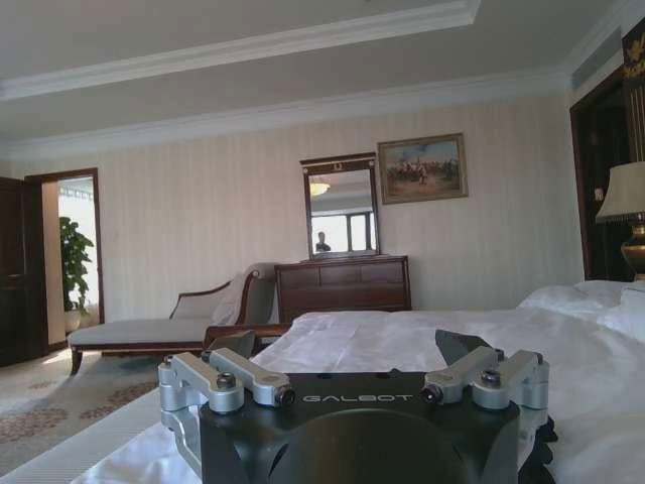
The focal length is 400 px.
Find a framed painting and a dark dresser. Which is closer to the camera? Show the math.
Framed painting: pixel (421, 168), depth: about 370.4 cm
Dark dresser: pixel (375, 281), depth: about 330.7 cm
Depths: 330.7 < 370.4
Answer: dark dresser
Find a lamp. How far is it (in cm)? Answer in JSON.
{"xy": [623, 204], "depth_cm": 222.7}
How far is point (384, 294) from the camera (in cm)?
329.2
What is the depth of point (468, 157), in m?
3.646
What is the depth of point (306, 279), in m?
3.401
